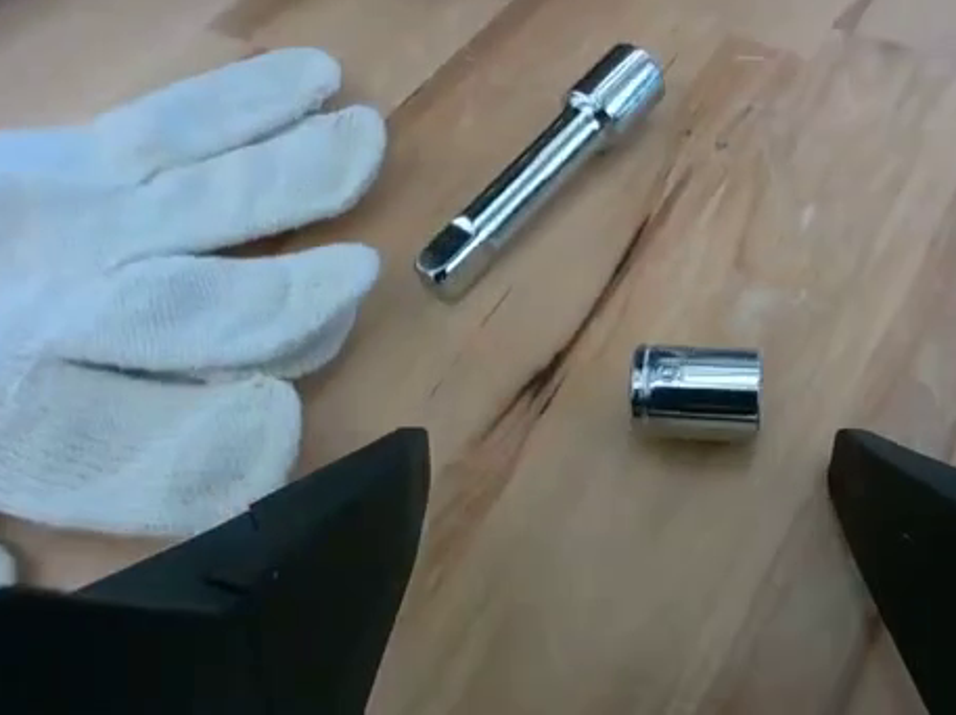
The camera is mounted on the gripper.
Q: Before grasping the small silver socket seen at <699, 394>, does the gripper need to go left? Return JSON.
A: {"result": false}
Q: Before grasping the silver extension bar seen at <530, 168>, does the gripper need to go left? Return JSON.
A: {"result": true}
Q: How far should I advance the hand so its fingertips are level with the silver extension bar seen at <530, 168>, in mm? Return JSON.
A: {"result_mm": 53}
